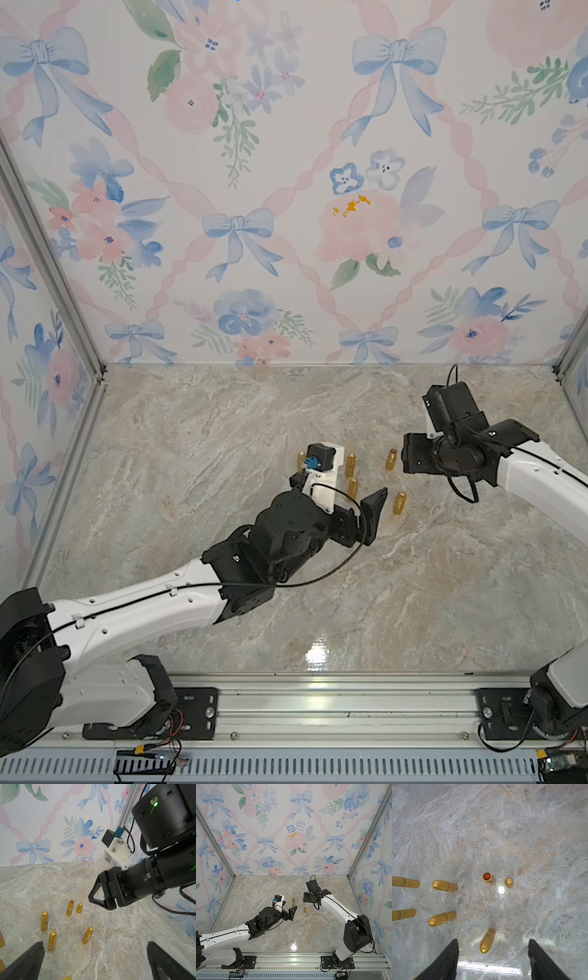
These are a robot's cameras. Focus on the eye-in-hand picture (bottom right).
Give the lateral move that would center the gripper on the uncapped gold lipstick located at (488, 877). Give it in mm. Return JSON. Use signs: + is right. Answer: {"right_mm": -13}
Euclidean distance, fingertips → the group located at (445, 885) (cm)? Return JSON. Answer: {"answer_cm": 15.3}
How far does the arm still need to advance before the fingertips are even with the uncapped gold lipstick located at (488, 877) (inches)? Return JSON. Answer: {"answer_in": 4.5}
